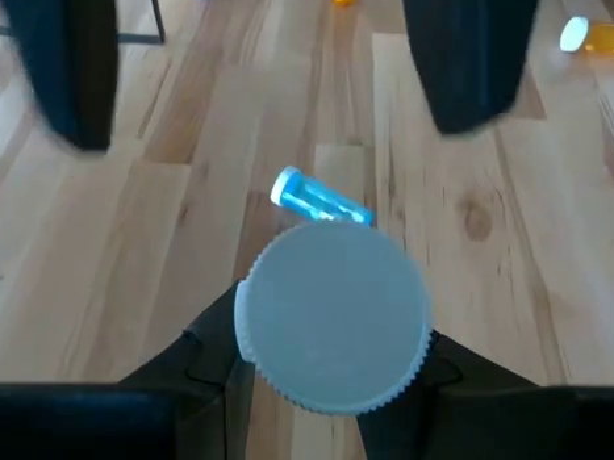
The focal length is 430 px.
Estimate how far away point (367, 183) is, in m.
0.298
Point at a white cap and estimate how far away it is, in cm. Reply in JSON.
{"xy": [331, 314], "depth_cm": 6.1}
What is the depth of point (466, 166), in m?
0.305
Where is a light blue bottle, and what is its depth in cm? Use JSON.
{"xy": [303, 195], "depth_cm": 27.2}
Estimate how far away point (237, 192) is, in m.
0.297
